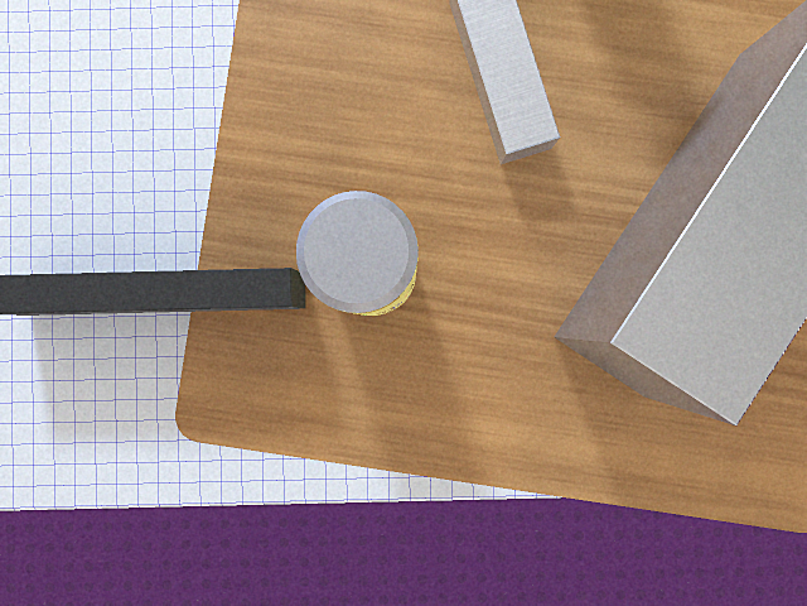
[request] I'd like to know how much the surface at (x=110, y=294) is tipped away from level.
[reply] 0°
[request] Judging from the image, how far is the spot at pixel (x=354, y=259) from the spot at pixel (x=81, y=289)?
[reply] 18cm
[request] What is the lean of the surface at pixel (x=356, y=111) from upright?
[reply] 90°
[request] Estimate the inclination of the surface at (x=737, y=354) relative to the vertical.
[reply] 90°
